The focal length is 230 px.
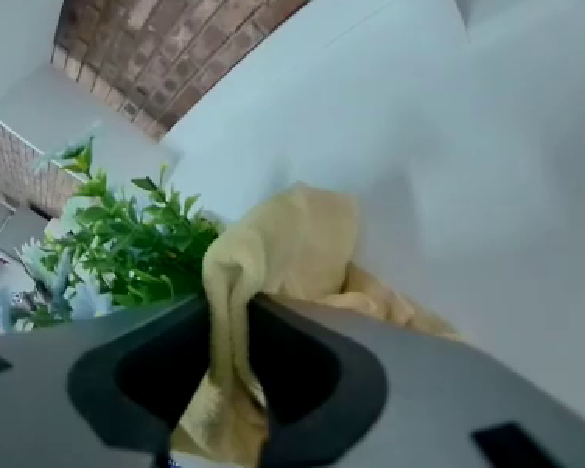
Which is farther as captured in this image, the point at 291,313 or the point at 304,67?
the point at 304,67

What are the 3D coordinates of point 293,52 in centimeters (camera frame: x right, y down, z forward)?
(2.0, -34.2, 36.9)

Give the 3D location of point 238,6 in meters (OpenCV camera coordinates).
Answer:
(-0.083, -0.463, 0.334)

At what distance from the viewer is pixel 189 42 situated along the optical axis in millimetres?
393

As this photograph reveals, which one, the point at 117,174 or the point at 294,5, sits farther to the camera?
the point at 117,174

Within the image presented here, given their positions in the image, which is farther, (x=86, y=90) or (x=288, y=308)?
(x=86, y=90)

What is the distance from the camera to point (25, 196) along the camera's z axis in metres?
1.28

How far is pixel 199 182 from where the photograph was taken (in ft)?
1.45

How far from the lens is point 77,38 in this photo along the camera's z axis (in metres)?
0.31

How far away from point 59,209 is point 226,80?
2.03 m

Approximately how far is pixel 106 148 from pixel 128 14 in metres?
0.36

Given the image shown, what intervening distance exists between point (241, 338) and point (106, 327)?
0.194ft

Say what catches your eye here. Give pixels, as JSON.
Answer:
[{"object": "yellow cloth", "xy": [293, 241]}, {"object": "green leaves", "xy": [131, 241]}]

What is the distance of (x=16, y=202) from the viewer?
1.46 m

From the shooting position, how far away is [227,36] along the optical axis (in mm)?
390

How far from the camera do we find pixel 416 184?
19.8cm

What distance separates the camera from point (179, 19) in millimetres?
340

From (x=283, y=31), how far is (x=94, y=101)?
56.0 centimetres
